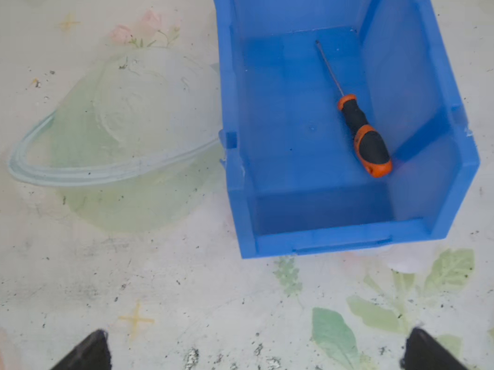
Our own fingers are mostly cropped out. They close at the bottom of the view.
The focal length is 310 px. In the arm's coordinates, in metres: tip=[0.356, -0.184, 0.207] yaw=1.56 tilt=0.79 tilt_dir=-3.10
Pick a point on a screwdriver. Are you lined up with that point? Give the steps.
Screwdriver: at (371, 149)
Where the gripper would land if lowered straight down: (270, 310)
Gap right in the image ≈ 0.095 m
Gap up in the image ≈ 0.129 m
Image right, in the arm's axes = (cos(yaw), sin(yaw)) = (cos(1.56), sin(1.56)) = (0.011, 1.000)
Image up, in the arm's axes = (-sin(yaw), cos(yaw)) = (-1.000, 0.011)
Move = gap right × image right + gap up × image up = 0.095 × (0.011, 1.000) + 0.129 × (-1.000, 0.011) = (-0.128, 0.096) m
Goal = tip + move = (0.356, -0.184) + (-0.128, 0.096) = (0.228, -0.088) m
Length of the move = √((-0.128)² + 0.096²) = 0.160 m
Lined up (within 0.02 m)? 0.160 ≥ 0.02, so no
